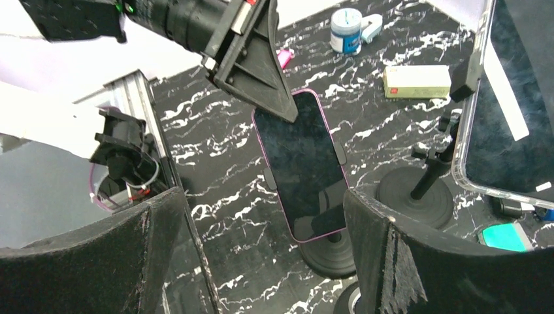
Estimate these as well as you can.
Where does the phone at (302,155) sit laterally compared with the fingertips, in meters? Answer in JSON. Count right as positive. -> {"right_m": 0.034}
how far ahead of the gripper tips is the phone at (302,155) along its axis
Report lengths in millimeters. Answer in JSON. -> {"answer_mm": 103}
